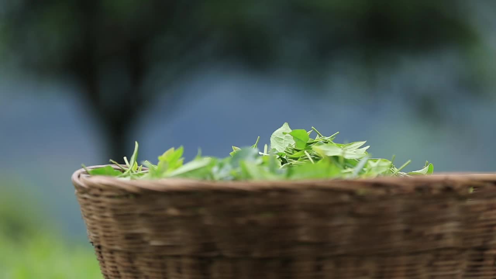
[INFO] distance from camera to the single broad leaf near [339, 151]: 69 cm.
